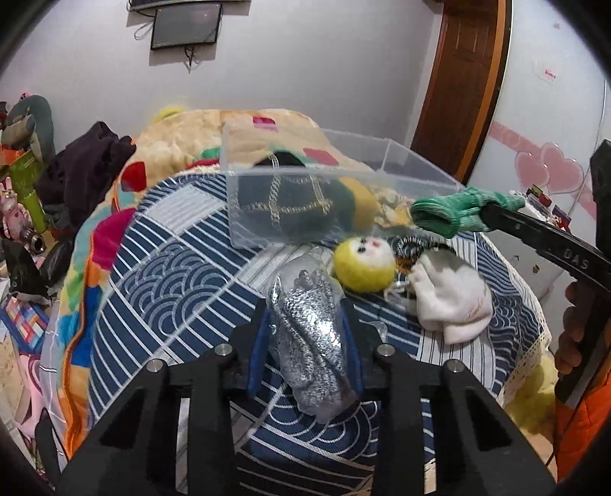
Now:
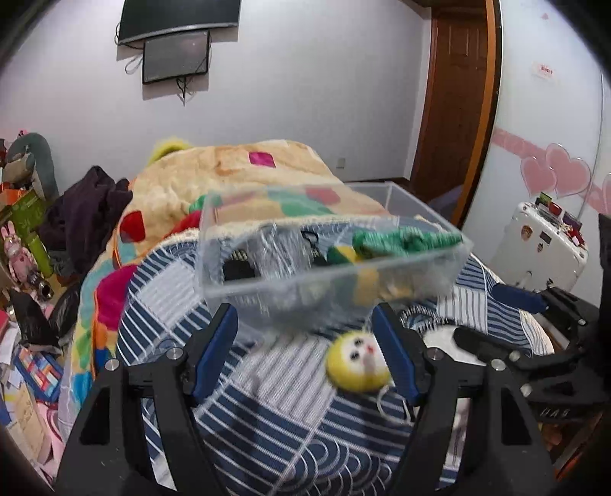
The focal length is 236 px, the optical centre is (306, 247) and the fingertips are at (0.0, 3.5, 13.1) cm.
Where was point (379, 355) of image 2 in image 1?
[384, 249]
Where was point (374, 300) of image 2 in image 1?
[372, 226]
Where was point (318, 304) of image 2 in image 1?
[323, 217]
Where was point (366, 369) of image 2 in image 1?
[373, 260]
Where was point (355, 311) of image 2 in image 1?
[355, 233]
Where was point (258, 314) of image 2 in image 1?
[269, 219]
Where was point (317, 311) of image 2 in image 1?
[320, 228]
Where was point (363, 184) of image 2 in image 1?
[364, 138]
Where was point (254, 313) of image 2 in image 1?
[265, 218]
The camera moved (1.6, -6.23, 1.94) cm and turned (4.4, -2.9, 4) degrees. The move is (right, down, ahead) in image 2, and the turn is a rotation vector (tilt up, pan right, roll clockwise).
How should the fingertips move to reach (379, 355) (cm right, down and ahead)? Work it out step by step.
Match in image 1: (384, 249)
Lens distortion: too large to triangulate
Estimated depth ≈ 14.1 cm
Right of the camera ≈ 4.9 cm
Down from the camera ≈ 7.3 cm
Offset = (right, down, depth) − fingertips = (4.9, 7.3, 14.1) − (0.0, 3.5, 13.1) = (4.9, 3.8, 1.0) cm
Would closing now pinch that exact spot? no
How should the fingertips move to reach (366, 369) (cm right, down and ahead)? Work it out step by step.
Match in image 1: (373, 260)
Lens distortion: too large to triangulate
Estimated depth ≈ 13.6 cm
Right of the camera ≈ 3.9 cm
Down from the camera ≈ 8.1 cm
Offset = (right, down, depth) − fingertips = (3.9, 8.1, 13.6) − (0.0, 3.5, 13.1) = (3.9, 4.6, 0.5) cm
Would closing now pinch that exact spot? no
